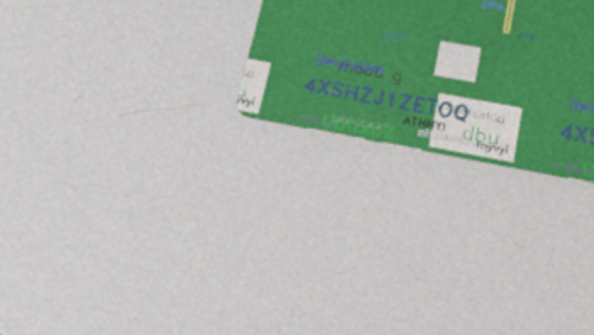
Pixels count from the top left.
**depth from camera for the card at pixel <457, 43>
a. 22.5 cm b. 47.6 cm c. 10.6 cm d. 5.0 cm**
a.

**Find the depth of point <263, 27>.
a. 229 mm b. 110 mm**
a.

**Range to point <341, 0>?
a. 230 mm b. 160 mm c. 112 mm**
a.

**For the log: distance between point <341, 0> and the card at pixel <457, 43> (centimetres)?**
2.8 cm

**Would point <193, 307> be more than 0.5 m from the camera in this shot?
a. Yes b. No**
b.

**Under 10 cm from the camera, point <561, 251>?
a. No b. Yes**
a.

